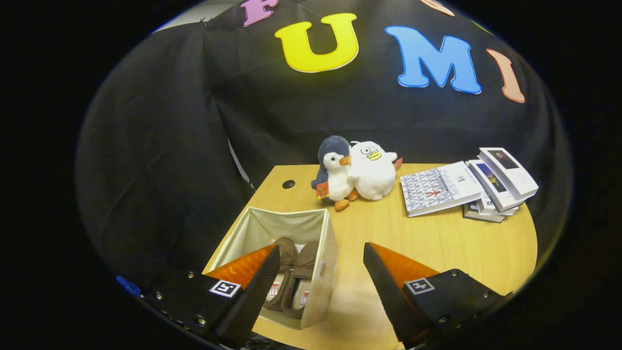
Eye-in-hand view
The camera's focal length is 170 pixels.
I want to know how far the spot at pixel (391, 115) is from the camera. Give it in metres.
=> Roughly 0.550 metres from the viewpoint.
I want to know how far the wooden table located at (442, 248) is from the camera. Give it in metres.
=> Roughly 0.301 metres from the viewpoint.
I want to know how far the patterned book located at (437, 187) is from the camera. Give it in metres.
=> Roughly 0.412 metres from the viewpoint.
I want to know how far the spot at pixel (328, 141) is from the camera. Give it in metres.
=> Roughly 0.469 metres from the viewpoint.
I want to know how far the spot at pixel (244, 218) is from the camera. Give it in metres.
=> Roughly 0.368 metres from the viewpoint.
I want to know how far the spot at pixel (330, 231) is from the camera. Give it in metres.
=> Roughly 0.310 metres from the viewpoint.
